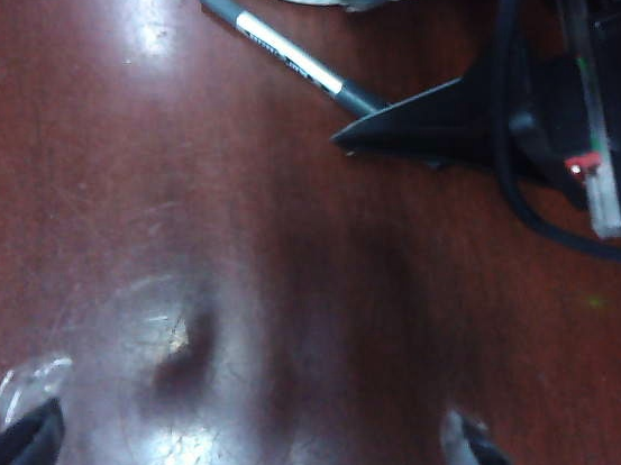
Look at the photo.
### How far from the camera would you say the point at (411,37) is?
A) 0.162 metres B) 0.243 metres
B) 0.243 metres

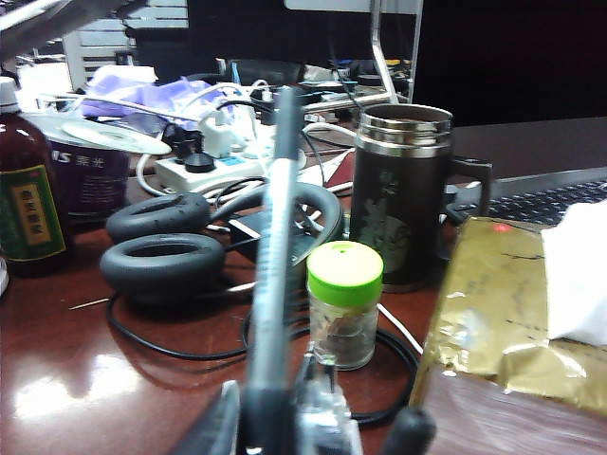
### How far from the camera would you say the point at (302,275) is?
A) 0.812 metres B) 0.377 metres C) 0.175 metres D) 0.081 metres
B) 0.377 metres

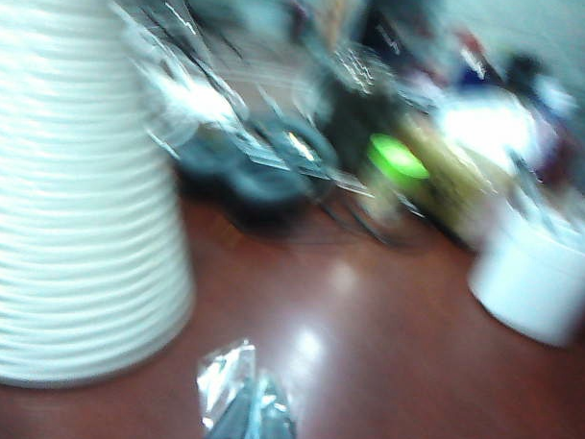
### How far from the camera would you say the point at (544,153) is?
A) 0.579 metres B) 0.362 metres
A) 0.579 metres

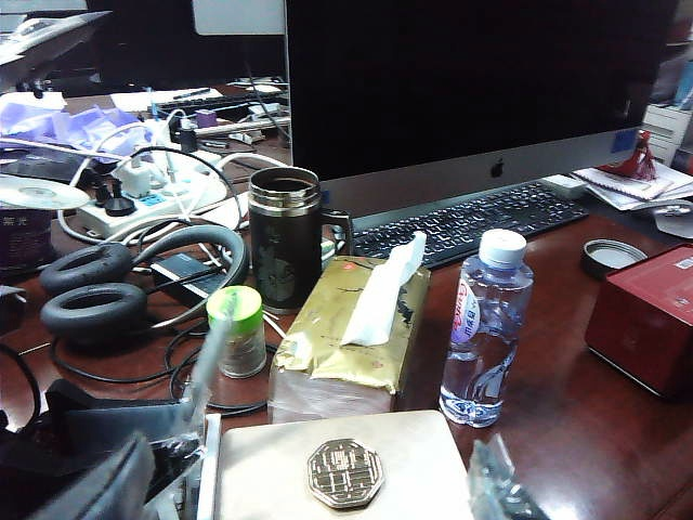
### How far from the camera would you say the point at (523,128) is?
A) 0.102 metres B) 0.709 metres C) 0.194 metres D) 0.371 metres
B) 0.709 metres

